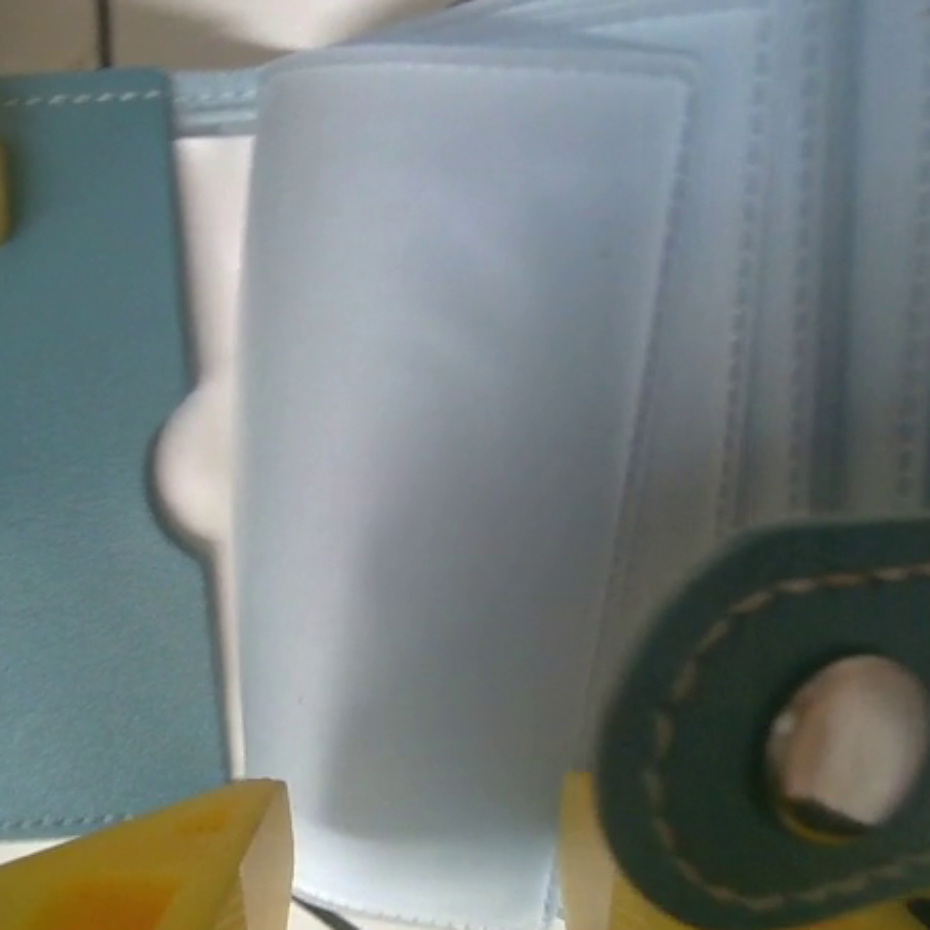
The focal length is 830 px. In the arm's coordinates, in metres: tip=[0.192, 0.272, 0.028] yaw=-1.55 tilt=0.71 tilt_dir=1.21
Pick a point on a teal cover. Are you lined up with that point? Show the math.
Teal cover: at (3, 618)
Going straight down, the gripper lands at: (458, 793)
Offset right in the picture ≈ -0.065 m
Offset up in the picture ≈ 0.014 m
Picture right, in the arm's axes = (cos(yaw), sin(yaw)) = (cos(-1.55), sin(-1.55)) = (0.021, -1.000)
Picture up, in the arm's axes = (-sin(yaw), cos(yaw)) = (1.000, 0.021)
Move = offset right · picture right + offset up · picture up = -0.065 · (0.021, -1.000) + 0.014 · (1.000, 0.021) = (0.013, 0.065) m
Goal = tip + move = (0.192, 0.272) + (0.013, 0.065) = (0.205, 0.337) m
Distance to move = √(0.013² + 0.065²) = 0.066 m
Lined up (within 0.02 m)? 0.066 ≥ 0.02, so no
